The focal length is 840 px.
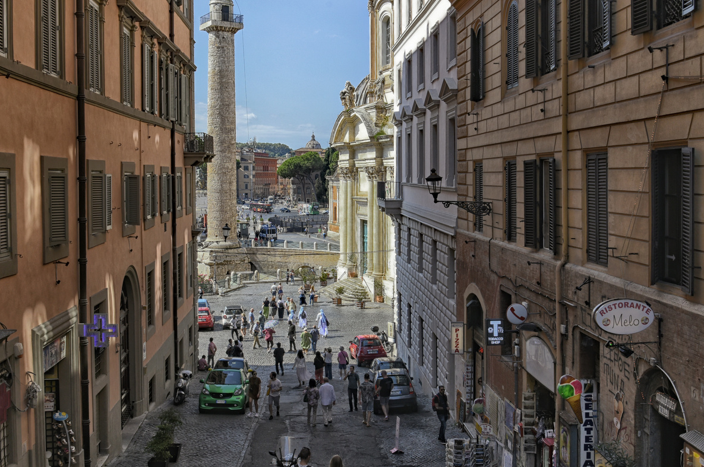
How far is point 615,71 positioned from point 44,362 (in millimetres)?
9905

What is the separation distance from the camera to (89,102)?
1661 cm

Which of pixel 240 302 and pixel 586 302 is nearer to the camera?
pixel 586 302

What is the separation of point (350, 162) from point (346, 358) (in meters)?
33.6

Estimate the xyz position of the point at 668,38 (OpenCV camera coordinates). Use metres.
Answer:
(3.74, -2.31, 10.14)

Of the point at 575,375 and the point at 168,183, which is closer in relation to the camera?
the point at 575,375

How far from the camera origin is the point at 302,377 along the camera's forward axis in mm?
27492

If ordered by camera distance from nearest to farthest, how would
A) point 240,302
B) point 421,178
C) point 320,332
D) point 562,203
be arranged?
point 562,203
point 421,178
point 320,332
point 240,302

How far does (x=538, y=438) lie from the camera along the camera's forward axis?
15118 mm

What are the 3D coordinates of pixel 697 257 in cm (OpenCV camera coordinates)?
(383, 26, 945)

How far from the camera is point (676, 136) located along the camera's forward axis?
9900 mm

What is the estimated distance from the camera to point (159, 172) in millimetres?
24713

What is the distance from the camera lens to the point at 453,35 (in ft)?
75.5

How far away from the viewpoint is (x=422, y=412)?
80.4 feet

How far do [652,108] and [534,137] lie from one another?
5.02 meters

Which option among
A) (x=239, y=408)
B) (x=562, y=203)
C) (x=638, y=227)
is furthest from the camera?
(x=239, y=408)

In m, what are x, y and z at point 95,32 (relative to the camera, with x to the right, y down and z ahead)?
(-5.27, -4.12, 17.22)

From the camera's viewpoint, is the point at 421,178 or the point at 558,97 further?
the point at 421,178

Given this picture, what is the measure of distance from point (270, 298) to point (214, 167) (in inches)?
777

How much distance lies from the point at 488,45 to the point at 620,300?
10.4m

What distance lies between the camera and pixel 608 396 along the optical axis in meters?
12.0

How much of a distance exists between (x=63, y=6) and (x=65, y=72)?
1189 mm

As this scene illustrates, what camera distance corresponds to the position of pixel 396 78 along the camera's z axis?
34.6m
